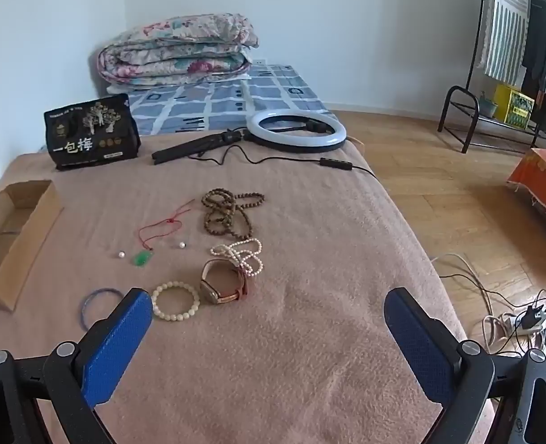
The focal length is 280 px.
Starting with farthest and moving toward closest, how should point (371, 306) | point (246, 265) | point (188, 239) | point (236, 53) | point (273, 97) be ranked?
point (236, 53), point (273, 97), point (188, 239), point (246, 265), point (371, 306)

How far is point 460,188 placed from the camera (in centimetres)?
110.9

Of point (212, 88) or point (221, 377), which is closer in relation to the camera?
point (221, 377)

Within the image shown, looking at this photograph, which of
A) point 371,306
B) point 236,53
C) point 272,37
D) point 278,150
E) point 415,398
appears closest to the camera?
point 415,398

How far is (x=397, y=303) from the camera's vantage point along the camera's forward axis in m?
0.098

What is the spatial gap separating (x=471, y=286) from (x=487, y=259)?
184 mm

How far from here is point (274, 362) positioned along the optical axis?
0.264 metres

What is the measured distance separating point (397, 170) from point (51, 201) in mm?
1289

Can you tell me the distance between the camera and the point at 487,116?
52.78 inches

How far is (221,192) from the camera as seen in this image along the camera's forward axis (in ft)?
1.513

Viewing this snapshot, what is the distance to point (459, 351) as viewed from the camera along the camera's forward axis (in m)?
0.064

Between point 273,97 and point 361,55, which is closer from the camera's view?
point 273,97

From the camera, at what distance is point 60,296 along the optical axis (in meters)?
0.291

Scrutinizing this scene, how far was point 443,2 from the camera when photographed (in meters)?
1.170

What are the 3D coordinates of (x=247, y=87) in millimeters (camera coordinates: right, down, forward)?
(-100, -540, 1014)

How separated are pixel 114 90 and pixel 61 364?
53.35 inches

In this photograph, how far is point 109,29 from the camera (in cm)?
99.7

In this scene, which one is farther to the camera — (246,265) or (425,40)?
(425,40)

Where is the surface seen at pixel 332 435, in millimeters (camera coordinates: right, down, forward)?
(58, 208, 205)

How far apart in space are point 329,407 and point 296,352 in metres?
0.072

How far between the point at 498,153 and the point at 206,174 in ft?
6.888

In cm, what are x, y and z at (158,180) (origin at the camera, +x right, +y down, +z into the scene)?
(-22.2, -7.9, 50.0)

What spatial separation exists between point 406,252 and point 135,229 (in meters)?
0.423
